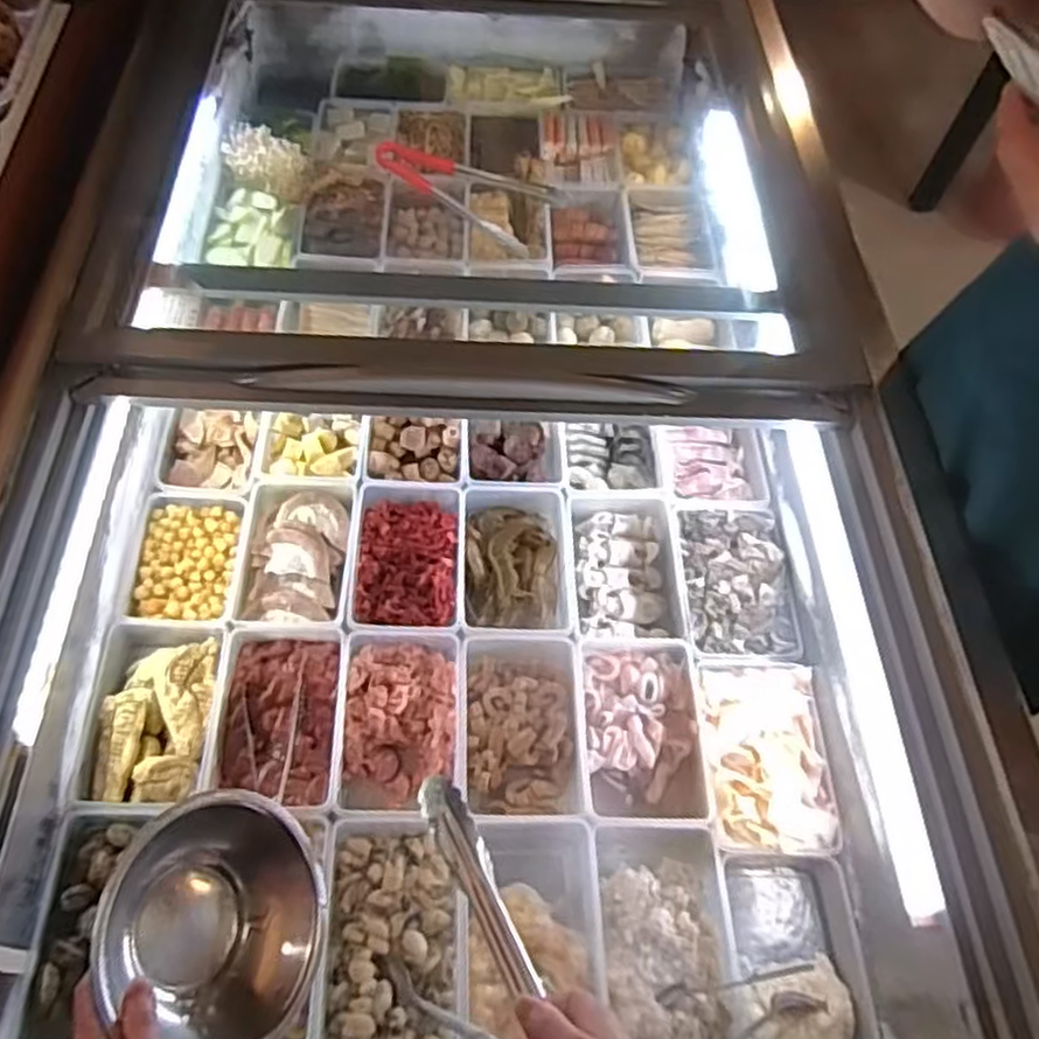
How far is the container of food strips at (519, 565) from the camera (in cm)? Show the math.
Opposite edges: (513, 501), (513, 630)
Real span ≈ 14.8 cm
Span in the image = 630 - 501 = 129 px
Focal length ≈ 850 px
Depth = focal length · real span / span in the image = 850 · 14.8 / 129 = 97.5 cm
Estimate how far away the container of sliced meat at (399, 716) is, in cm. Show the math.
Opposite edges: (404, 642), (396, 810)
Real span ≈ 17.5 cm
Span in the image = √((404 - 396)² + (810 - 642)²) = 168 px
Depth = focal length · real span / span in the image = 850 · 17.5 / 168 = 88.5 cm
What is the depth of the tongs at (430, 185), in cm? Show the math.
Opposite edges: (374, 149), (550, 201)
Real span ≈ 27.5 cm
Span in the image = √((550 - 374)² + (201 - 149)²) = 184 px
Depth = focal length · real span / span in the image = 850 · 27.5 / 184 = 127.0 cm
